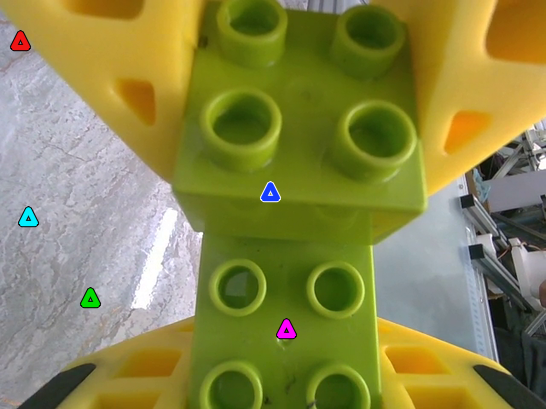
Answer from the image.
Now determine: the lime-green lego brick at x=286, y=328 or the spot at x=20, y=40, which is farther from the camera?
spot at x=20, y=40
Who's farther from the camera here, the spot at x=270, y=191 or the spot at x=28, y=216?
spot at x=28, y=216
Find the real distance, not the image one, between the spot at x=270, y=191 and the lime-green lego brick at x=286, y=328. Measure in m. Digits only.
0.025
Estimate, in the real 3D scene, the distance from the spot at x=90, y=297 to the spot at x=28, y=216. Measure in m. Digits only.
0.048
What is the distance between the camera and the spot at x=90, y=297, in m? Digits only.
0.163
